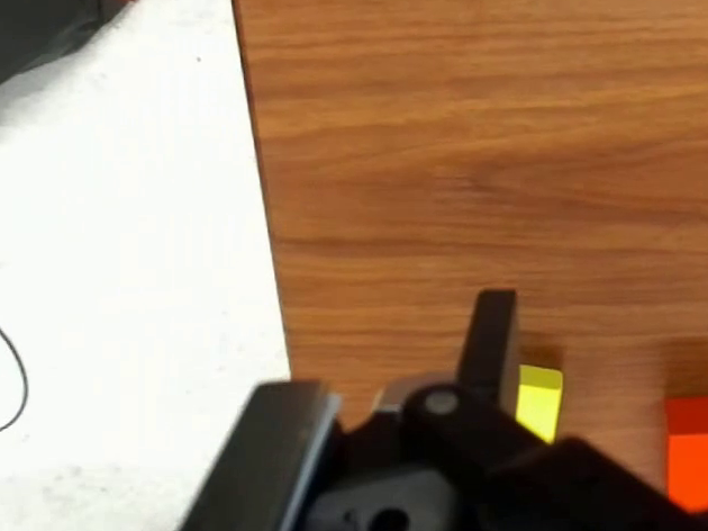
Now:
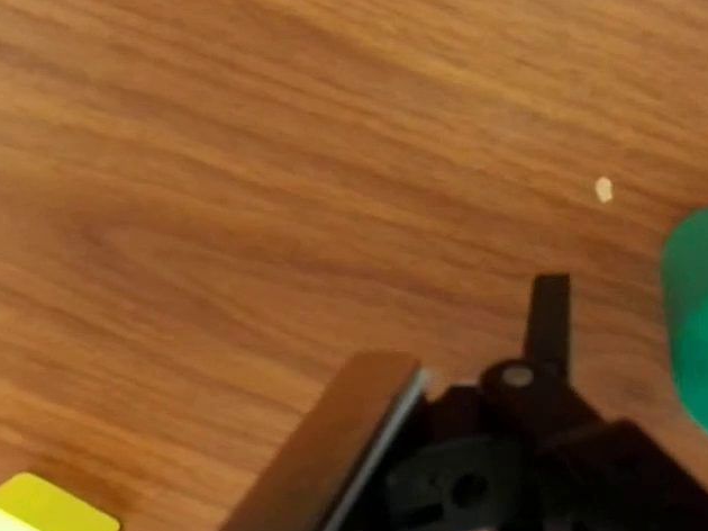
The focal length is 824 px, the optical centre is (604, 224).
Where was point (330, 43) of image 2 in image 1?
out of view
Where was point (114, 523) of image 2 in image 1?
[559, 373]
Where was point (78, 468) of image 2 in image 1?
[523, 345]
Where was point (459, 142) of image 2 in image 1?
[705, 24]
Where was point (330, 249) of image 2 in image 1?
[643, 131]
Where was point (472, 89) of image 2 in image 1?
out of view
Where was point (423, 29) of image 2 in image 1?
out of view
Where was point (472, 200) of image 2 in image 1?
out of view
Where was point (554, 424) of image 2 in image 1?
on the gripper
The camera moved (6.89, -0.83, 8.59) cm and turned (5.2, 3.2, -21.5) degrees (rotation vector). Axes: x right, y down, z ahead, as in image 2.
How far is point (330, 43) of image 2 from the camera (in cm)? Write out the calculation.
Match in image 1: out of view, so can't triangulate
Estimated depth ~ 18.8 cm
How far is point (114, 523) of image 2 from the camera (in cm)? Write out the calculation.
Match in image 1: (559, 373)
Lens distortion: small
Without the rotation = (559, 373) rotated by (-5.2, -3.2, 21.5) degrees = (445, 415)
Disparity in x = 445 - 114 = 331 px
Pixels from centre = 445 - 604 = -159 px
Depth = (focal length * move right - pixels from centre * move ahead) / disparity = (824 * 6.89 - (-159) * 8.59) / 331 = (5677.36 - (-1365.81)) / 331 = 7043.17 / 331 = 21.3 cm
